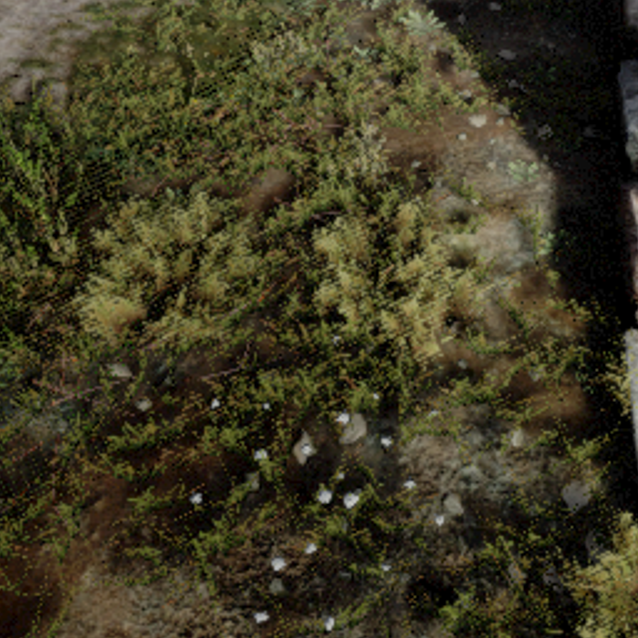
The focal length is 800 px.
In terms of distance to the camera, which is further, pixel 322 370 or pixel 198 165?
pixel 198 165

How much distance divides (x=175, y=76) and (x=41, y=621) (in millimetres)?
2735

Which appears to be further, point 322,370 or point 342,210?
point 342,210

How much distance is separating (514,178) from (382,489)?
5.90ft

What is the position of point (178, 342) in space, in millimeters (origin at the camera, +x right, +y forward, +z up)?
(-558, 3516, -68)

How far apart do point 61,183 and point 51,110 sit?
1.75ft

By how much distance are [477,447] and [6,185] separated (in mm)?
2327

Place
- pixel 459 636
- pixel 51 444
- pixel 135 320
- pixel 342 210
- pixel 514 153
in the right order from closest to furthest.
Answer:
pixel 459 636
pixel 51 444
pixel 135 320
pixel 342 210
pixel 514 153

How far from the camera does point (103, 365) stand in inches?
140

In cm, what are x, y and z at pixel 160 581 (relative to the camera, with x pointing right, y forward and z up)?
(-50, 302, -85)

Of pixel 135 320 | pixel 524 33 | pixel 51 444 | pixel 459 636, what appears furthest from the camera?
pixel 524 33

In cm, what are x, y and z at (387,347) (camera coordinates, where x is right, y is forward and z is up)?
(31, 349, -11)

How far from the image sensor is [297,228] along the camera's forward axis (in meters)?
3.95

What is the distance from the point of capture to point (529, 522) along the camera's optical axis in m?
3.00

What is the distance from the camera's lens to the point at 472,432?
3225 mm

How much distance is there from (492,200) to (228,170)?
1349mm

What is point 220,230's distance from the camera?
3970mm

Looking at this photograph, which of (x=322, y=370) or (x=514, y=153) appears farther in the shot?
(x=514, y=153)

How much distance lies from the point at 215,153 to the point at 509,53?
1973mm

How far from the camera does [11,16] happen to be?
4.80 meters

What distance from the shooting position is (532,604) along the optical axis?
2837 mm

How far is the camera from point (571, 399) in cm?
327

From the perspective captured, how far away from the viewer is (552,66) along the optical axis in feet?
15.4
